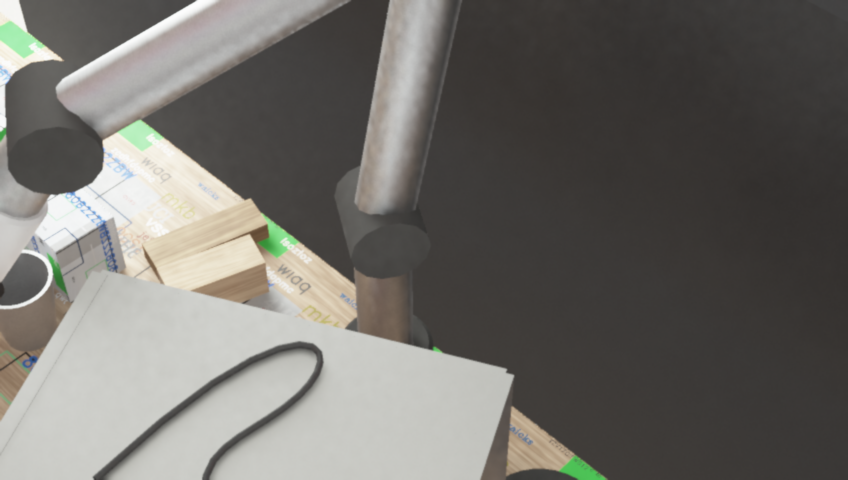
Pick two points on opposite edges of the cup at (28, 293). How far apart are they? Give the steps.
Physical span ≈ 9.4 cm
Opposite edges: (28, 250), (28, 351)
Apparent span = 351 − 250 = 101 px
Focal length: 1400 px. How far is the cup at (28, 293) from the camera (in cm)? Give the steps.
Distance from the camera = focal length × physical span / apparent span = 1400 × 9.4 / 101 = 130.3 cm
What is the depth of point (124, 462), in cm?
83.2
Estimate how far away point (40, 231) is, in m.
1.295
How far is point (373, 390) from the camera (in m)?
0.867
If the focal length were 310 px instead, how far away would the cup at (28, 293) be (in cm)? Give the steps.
Distance from the camera = focal length × physical span / apparent span = 310 × 9.4 / 101 = 28.9 cm
